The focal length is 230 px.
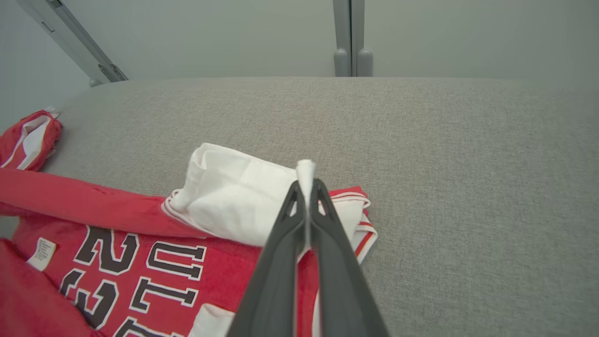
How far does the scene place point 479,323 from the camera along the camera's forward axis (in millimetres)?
143

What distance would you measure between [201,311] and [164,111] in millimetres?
313

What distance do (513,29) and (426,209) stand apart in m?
0.554

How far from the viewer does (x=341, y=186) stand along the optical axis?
0.219m

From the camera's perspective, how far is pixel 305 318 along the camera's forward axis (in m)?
0.155

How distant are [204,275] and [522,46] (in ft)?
2.415

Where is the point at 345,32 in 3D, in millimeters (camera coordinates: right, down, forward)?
(118, -353, 598)

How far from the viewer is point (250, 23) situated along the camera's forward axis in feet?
2.123

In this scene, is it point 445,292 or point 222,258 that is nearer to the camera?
point 445,292

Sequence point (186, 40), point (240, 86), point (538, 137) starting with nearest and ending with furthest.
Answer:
point (538, 137)
point (240, 86)
point (186, 40)

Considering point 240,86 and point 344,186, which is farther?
point 240,86

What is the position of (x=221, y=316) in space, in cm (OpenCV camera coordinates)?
(-5.8, 11.0, 16.7)

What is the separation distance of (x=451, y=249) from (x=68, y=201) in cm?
35.0

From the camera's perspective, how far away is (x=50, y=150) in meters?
0.352

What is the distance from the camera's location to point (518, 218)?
0.574 feet

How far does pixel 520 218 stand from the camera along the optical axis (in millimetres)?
175

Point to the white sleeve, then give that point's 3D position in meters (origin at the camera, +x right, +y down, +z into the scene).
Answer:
(229, 201), at (-0.043, 0.021, 0.140)

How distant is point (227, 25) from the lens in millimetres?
674
